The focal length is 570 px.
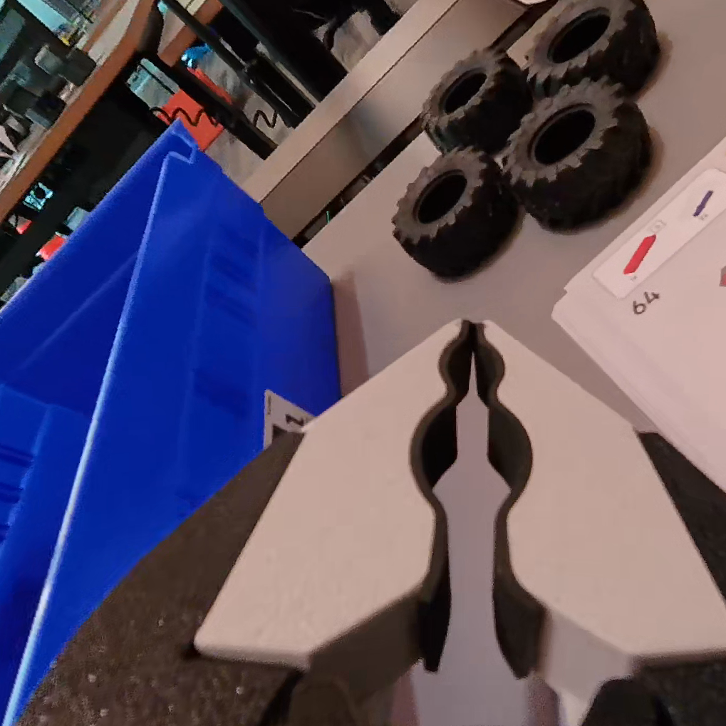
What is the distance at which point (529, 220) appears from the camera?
9.39 inches

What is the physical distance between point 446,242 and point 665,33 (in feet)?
0.43

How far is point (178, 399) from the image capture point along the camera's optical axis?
0.19 metres

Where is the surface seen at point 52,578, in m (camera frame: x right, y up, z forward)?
(-0.061, -0.044, 0.130)

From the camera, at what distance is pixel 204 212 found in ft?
0.84

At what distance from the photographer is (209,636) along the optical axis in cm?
6.9

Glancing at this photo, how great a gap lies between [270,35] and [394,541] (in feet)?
2.32

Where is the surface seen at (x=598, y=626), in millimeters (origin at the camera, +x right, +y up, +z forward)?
(28, -31, 62)

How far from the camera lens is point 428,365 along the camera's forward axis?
4.52 inches

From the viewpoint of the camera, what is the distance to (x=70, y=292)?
1.131 feet

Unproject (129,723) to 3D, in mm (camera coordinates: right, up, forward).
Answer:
(-23, -36, 62)

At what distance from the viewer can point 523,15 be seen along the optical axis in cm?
33.2

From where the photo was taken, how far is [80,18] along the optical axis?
4.57m

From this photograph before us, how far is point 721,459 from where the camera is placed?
133mm
